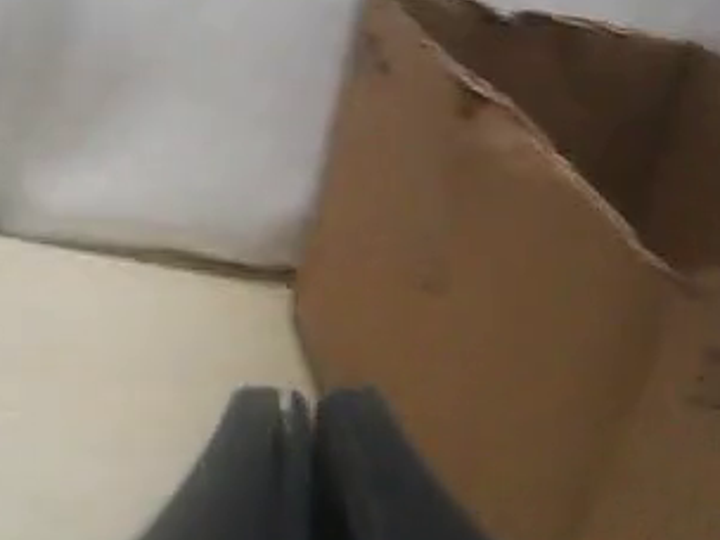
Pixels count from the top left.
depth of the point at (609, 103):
27.3 inches
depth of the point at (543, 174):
16.3 inches
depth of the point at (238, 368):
24.6 inches
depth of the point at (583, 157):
27.8 inches
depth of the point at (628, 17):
28.6 inches
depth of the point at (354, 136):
23.9 inches
